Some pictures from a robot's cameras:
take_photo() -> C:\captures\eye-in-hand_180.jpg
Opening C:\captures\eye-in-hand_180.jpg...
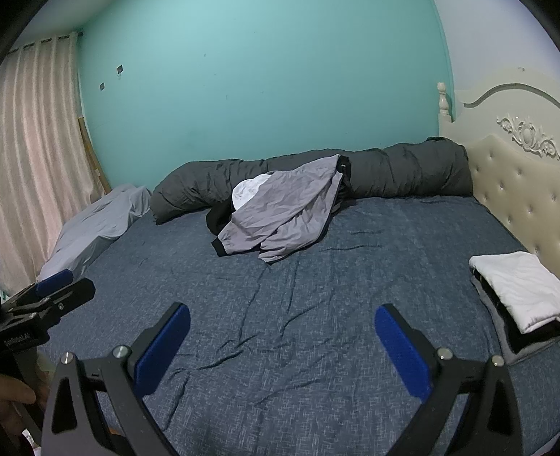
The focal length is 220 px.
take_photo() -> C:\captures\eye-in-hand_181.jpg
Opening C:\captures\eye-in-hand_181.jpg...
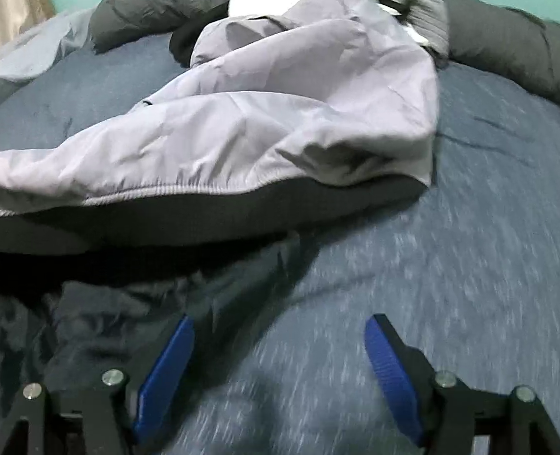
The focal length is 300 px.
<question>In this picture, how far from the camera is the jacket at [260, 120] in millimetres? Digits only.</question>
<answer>224</answer>
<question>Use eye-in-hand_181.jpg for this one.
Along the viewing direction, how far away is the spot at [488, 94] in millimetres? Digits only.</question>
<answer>438</answer>
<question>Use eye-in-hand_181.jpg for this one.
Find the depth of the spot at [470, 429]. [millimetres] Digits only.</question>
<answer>48</answer>
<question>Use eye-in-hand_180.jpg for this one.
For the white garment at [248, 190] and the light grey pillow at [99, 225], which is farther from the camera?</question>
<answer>light grey pillow</answer>
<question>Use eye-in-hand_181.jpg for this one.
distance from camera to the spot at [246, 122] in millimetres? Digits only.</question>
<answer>221</answer>
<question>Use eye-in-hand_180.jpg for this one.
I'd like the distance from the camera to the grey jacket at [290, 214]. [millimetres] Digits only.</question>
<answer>828</answer>
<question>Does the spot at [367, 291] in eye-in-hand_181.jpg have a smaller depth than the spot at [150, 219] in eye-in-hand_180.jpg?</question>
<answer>yes</answer>
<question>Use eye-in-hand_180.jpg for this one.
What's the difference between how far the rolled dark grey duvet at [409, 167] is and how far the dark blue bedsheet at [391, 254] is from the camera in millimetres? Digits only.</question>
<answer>216</answer>
